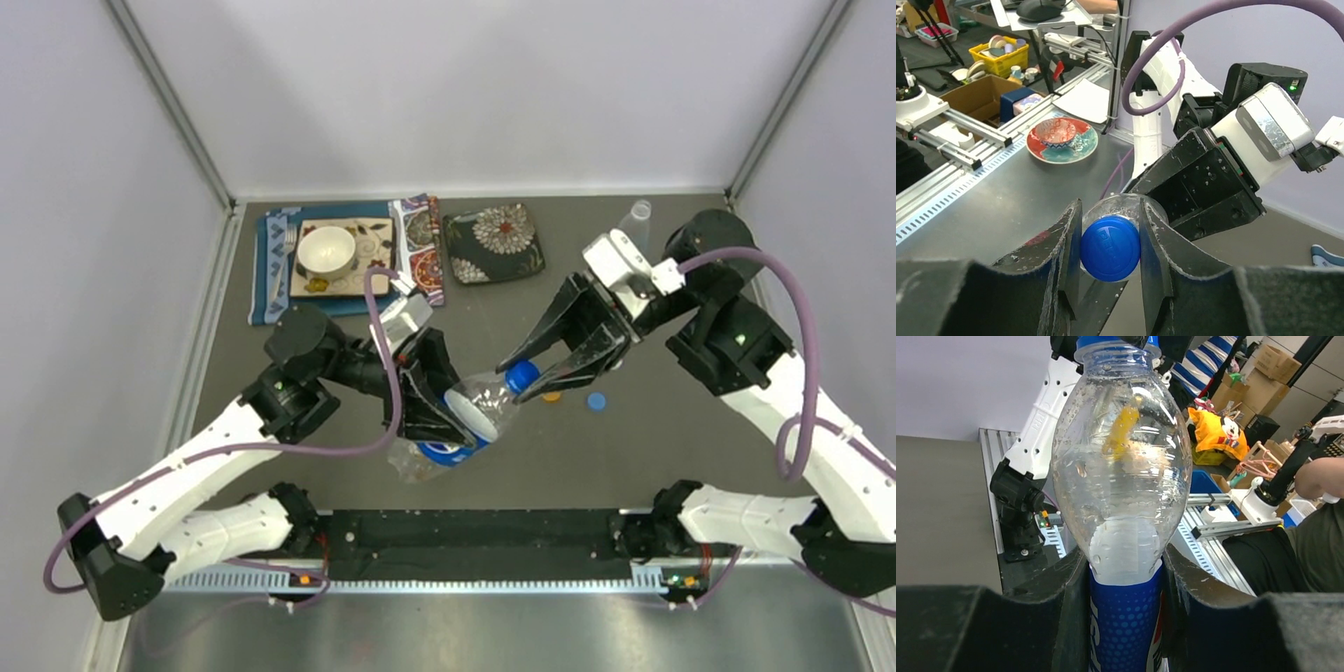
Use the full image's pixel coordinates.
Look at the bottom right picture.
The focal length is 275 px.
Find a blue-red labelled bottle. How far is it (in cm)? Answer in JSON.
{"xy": [1120, 476], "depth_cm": 8.5}
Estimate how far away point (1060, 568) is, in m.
0.10
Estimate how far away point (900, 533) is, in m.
0.47
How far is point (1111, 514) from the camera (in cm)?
8.8
